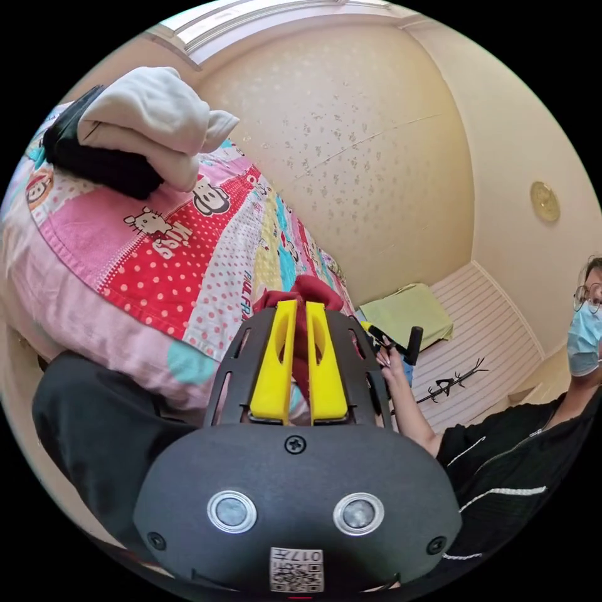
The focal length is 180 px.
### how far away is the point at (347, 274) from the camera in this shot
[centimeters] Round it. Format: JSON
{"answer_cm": 229}

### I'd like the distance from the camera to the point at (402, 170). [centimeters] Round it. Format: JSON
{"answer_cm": 137}

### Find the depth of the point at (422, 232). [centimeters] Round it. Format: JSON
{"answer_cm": 193}

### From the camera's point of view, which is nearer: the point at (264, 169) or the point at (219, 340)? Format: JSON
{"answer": "point at (219, 340)"}

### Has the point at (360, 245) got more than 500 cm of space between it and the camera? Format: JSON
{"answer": false}

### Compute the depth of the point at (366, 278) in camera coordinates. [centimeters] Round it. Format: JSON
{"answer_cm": 240}

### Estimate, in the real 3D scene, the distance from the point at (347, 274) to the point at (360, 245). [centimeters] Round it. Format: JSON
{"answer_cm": 43}

